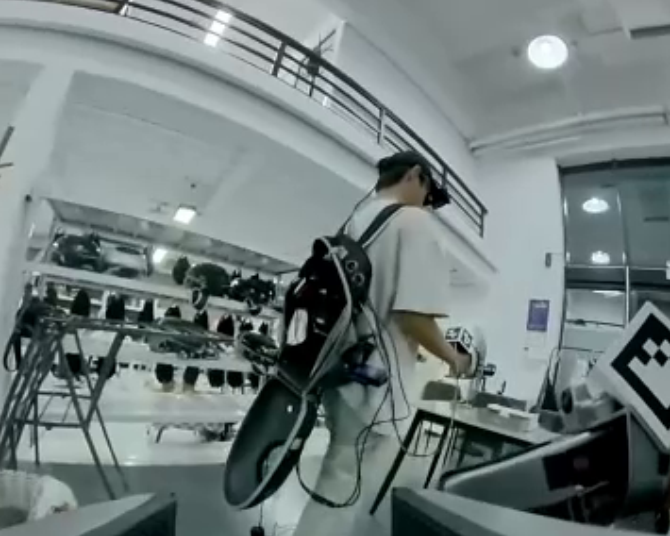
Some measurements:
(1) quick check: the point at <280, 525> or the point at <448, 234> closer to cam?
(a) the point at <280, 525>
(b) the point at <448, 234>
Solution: (a)
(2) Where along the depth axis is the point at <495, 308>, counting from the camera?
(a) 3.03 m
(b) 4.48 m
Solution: (b)
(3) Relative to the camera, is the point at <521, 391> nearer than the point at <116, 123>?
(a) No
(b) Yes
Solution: (a)
